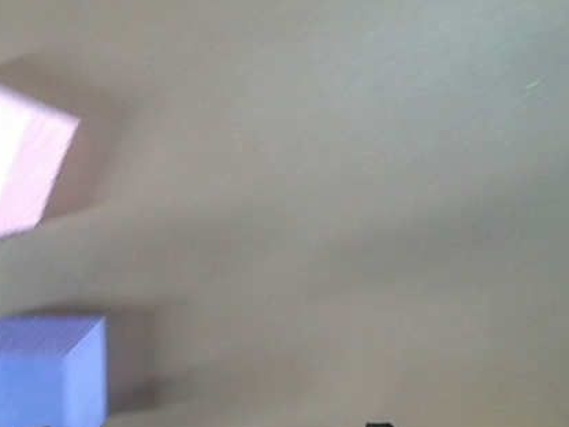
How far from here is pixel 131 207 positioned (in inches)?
10.98

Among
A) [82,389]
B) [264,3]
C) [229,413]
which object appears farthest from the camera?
[229,413]

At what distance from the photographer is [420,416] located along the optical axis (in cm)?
30.1

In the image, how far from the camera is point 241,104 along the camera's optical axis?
0.28 meters

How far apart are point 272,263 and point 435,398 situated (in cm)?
12.1

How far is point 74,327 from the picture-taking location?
26.8 centimetres

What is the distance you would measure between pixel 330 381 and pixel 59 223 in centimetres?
17.3

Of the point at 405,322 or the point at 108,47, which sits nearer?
the point at 108,47

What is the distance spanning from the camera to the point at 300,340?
0.29 metres

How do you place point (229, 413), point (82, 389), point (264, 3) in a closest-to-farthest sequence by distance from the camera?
1. point (82, 389)
2. point (264, 3)
3. point (229, 413)

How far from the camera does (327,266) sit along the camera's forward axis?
0.947ft

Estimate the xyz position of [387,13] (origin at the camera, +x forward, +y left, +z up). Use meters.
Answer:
(0.277, -0.052, 0.101)

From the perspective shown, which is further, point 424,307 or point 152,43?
point 424,307

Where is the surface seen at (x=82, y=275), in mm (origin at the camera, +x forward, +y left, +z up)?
(281, 110, -34)

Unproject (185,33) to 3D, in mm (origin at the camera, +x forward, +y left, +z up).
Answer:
(272, 51, 92)

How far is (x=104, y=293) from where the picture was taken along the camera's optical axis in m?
0.28

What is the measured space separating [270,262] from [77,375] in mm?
113

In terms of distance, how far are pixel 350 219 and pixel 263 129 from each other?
0.219ft

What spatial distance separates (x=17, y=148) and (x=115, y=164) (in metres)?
0.06

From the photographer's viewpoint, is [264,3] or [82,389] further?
[264,3]

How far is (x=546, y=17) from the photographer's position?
282 millimetres

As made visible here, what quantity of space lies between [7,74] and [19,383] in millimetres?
157

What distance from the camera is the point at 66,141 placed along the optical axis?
27.0cm
